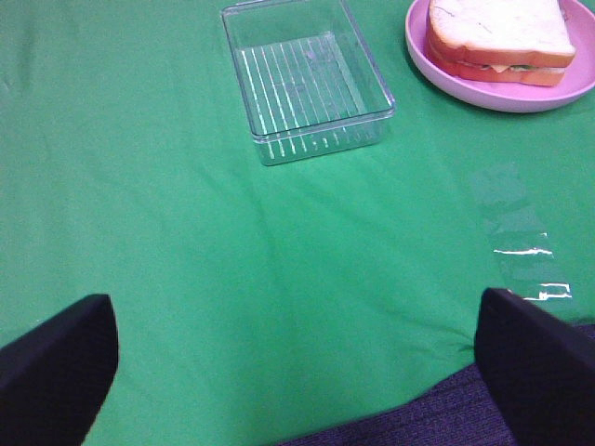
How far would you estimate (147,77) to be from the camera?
0.509 m

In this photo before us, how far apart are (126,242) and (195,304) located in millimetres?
87

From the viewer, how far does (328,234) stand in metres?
0.398

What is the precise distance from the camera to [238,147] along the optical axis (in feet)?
1.487

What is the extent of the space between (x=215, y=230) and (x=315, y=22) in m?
0.283

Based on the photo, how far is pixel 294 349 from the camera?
1.134ft

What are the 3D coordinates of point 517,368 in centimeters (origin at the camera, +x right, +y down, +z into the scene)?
(4.9, 3.7, 10.2)

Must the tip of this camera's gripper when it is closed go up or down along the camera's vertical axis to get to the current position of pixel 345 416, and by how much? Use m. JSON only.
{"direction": "down", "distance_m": 0.117}

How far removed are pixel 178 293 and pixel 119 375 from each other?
7.2 cm

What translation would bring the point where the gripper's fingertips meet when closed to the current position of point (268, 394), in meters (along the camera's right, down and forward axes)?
(-0.020, 0.105, 0.209)

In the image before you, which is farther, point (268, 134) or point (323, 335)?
point (268, 134)

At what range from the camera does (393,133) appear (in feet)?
1.505

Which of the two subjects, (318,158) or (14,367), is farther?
(318,158)

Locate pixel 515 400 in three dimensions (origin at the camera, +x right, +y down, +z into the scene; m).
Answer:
(0.049, 0.044, 0.104)

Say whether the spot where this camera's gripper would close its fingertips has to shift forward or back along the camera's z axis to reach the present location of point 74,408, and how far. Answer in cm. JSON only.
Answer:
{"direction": "back", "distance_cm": 2.1}

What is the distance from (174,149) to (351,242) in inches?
7.82

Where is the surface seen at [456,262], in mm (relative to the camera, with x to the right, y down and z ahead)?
(133, 50, 381)

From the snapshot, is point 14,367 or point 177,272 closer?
point 14,367

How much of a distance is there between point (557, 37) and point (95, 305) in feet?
1.607

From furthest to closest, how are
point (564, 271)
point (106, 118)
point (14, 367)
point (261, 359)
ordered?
point (106, 118) > point (564, 271) > point (261, 359) > point (14, 367)

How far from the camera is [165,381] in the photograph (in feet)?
1.102

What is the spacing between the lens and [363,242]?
1.289 feet

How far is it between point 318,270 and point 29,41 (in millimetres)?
447

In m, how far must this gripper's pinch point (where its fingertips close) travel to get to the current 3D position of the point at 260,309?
0.249

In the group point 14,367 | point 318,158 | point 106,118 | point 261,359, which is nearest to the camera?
point 14,367

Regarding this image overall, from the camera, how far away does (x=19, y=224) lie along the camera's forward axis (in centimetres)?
41.0

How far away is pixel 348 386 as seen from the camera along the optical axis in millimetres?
331
